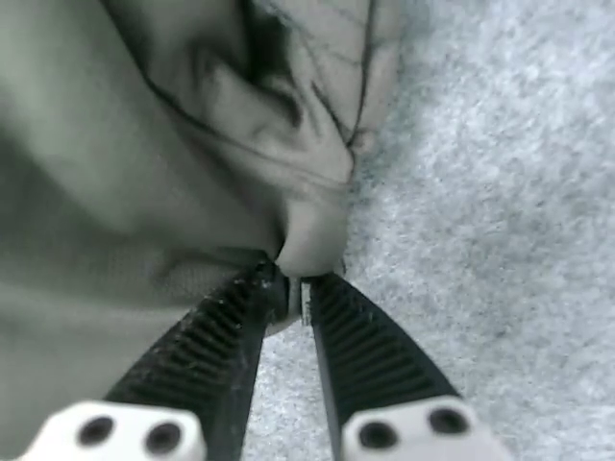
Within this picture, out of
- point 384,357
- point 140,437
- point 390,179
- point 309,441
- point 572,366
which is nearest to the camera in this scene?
point 140,437

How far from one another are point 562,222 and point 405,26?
0.215ft

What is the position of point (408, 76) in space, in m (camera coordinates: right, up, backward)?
(0.024, 0.034, -0.100)

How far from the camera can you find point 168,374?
89mm

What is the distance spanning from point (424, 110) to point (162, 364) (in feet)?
0.268

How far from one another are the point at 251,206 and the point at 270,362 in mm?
66

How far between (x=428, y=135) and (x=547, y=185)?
0.033m

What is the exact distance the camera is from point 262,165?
0.110 m

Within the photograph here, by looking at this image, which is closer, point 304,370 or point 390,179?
point 390,179

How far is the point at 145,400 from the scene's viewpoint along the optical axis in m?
0.083

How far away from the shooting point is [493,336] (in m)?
0.137

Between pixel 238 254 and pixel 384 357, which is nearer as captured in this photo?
pixel 384 357

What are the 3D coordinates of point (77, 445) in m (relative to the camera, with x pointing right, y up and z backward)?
(-0.036, -0.036, -0.070)

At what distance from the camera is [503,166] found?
10.9cm

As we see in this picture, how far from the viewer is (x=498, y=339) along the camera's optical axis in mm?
137

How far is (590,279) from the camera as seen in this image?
12.3cm

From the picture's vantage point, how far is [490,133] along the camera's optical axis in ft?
0.345

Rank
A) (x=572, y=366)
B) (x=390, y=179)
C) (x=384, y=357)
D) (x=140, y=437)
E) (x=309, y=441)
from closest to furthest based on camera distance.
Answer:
(x=140, y=437) < (x=384, y=357) < (x=390, y=179) < (x=572, y=366) < (x=309, y=441)

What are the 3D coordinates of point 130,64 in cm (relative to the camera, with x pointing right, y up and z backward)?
(-3.9, 3.6, -9.9)

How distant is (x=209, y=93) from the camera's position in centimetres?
10.1

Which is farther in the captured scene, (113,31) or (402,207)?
(402,207)

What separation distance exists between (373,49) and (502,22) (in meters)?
0.028

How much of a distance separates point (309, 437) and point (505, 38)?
157 millimetres
